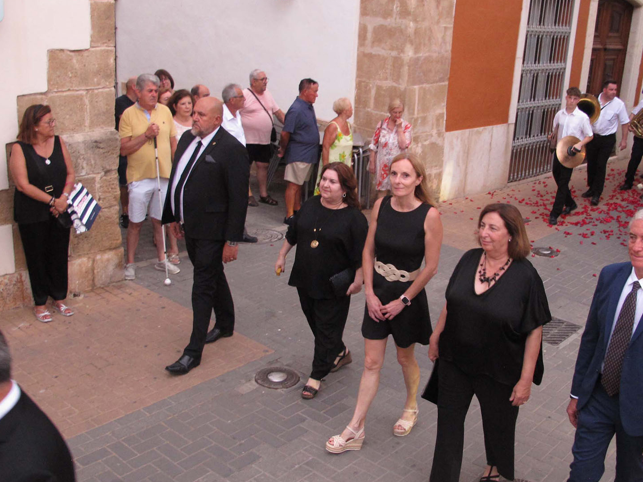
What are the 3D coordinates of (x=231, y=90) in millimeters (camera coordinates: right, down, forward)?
(-984, -1654, 8805)

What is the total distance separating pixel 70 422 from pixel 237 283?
2767 millimetres

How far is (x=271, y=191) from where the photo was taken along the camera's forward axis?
37.1 ft

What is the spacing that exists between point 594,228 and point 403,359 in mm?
6536

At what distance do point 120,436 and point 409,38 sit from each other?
6.54 m

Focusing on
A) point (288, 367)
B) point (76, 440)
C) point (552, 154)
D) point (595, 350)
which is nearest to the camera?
point (595, 350)

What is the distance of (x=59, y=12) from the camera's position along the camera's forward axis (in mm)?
6539

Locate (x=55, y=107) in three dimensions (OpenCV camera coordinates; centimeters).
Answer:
(-218, -110, 669)

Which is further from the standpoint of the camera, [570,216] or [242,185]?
[570,216]

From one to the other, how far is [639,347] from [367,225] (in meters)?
2.10

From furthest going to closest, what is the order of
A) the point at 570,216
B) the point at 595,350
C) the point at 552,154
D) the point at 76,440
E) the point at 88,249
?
the point at 552,154
the point at 570,216
the point at 88,249
the point at 76,440
the point at 595,350

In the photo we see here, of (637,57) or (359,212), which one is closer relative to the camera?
(359,212)

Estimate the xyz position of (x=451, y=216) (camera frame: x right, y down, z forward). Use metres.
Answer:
(1.76, -0.33, 10.70)

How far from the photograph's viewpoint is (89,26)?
674 cm

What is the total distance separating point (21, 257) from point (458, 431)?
4.13 m

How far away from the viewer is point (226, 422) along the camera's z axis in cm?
517

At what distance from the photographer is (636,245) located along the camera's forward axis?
3.50m

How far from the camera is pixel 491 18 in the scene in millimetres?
11198

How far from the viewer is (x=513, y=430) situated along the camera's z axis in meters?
4.24

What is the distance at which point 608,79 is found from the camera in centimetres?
1266

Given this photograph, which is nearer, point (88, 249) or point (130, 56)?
point (88, 249)

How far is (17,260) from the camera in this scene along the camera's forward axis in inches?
262

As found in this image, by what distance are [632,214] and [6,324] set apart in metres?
8.56
